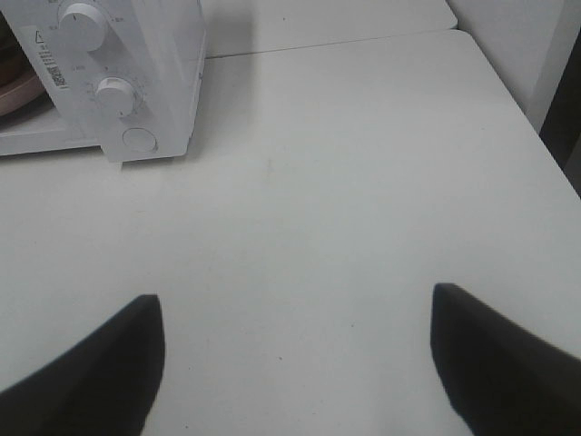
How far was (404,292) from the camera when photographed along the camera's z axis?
0.41 meters

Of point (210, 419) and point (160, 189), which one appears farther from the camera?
point (160, 189)

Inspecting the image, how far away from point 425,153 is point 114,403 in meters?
0.48

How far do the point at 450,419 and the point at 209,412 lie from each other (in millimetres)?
181

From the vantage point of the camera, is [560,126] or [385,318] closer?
[385,318]

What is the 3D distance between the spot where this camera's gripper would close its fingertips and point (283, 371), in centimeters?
27.1

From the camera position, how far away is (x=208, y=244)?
0.46m

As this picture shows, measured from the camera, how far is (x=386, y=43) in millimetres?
690

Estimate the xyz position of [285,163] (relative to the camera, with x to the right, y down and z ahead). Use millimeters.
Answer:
(-6, -45, 533)

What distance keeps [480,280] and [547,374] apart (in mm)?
358

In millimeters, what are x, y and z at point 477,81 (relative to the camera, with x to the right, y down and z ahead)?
(248, -160, 608)

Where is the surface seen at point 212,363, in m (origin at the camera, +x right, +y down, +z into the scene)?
(-0.064, 0.135, 0.379)

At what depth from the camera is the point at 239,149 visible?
557mm

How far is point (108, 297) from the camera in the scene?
432 mm

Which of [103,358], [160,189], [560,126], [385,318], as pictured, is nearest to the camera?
[103,358]

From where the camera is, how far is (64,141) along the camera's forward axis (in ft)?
1.79

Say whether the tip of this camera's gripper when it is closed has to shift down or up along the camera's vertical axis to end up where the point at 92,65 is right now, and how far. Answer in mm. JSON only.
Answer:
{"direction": "up", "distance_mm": 170}

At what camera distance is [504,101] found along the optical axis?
1.883ft

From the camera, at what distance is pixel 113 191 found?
528mm

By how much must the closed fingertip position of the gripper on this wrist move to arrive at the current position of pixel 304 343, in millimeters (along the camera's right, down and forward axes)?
(7, 81, 267)

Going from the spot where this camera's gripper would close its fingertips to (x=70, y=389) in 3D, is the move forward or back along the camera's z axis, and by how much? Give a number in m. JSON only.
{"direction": "back", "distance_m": 0.042}

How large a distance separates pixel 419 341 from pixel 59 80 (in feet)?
1.37

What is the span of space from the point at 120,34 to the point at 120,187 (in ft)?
0.60

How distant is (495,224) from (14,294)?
473 millimetres

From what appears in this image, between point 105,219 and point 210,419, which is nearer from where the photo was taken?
point 210,419

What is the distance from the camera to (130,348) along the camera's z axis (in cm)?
9.6

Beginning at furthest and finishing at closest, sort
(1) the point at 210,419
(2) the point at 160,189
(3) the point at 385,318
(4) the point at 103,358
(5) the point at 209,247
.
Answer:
(2) the point at 160,189 > (5) the point at 209,247 > (3) the point at 385,318 > (1) the point at 210,419 > (4) the point at 103,358
